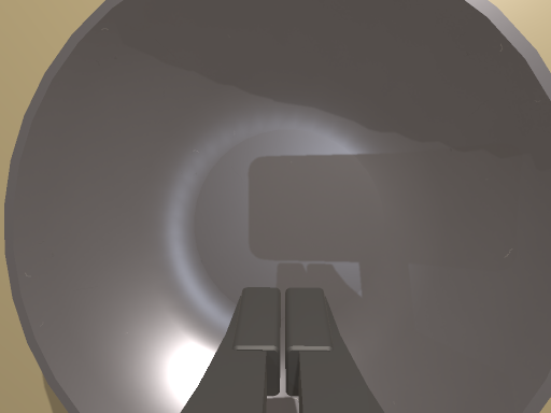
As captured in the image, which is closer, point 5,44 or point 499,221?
point 499,221

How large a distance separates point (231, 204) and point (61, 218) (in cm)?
5.4

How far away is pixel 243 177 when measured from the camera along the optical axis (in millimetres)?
149

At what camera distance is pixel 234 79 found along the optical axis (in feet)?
0.47

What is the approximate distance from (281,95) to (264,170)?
0.083 ft

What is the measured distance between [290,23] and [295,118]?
30mm

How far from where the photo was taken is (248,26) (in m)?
0.13

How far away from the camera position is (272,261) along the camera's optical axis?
0.15m

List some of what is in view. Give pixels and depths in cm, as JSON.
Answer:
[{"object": "bowl", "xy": [286, 191], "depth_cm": 14.6}]

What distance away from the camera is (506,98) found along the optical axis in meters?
0.11

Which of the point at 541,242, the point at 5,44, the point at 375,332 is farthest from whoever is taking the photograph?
the point at 5,44

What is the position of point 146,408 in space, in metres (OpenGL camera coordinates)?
(-0.039, -0.062, -0.134)

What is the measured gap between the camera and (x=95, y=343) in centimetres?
13.6

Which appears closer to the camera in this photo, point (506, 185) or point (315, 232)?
point (506, 185)

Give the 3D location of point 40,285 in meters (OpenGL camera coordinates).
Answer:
(-0.070, -0.024, -0.131)

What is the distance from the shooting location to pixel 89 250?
0.14 meters

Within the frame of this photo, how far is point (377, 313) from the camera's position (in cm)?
14.2

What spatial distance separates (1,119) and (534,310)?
191mm
